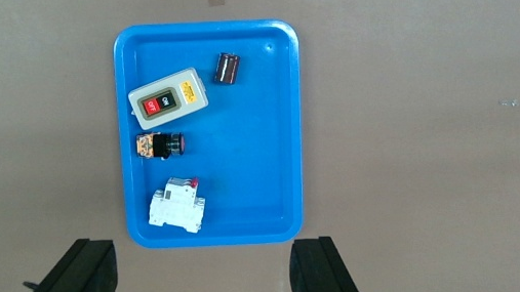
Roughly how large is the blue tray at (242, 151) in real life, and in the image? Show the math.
Actual size ≈ 33.1 cm
Edge pixels: (205, 22), (214, 245)
Size in the image = √((214 - 205)² + (245 - 22)²) = 223 px
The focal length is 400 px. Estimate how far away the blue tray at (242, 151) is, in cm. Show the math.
Distance = focal length × actual size / size in the image = 400 × 33.1 / 223 = 59.4 cm
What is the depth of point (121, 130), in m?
0.576
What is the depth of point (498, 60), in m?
0.601
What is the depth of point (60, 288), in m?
0.178
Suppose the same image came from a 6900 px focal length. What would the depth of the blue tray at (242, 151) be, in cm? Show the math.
Distance = focal length × actual size / size in the image = 6900 × 33.1 / 223 = 1024.2 cm
